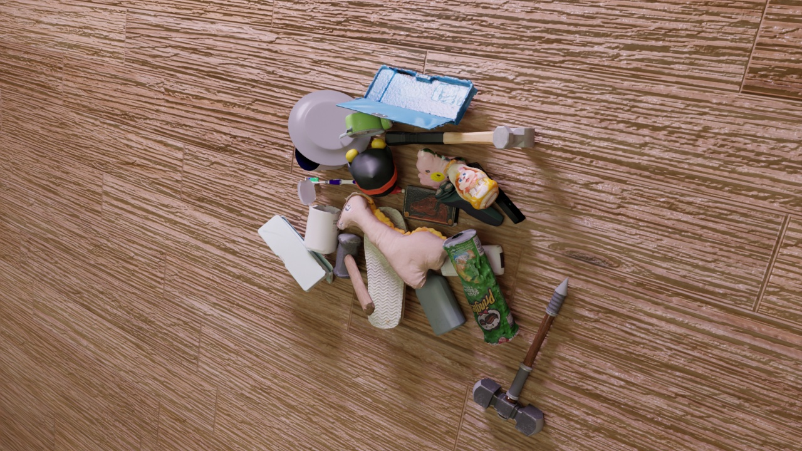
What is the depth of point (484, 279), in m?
1.08
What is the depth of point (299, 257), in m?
1.33
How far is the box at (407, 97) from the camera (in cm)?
113.0
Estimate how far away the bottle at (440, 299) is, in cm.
121.3
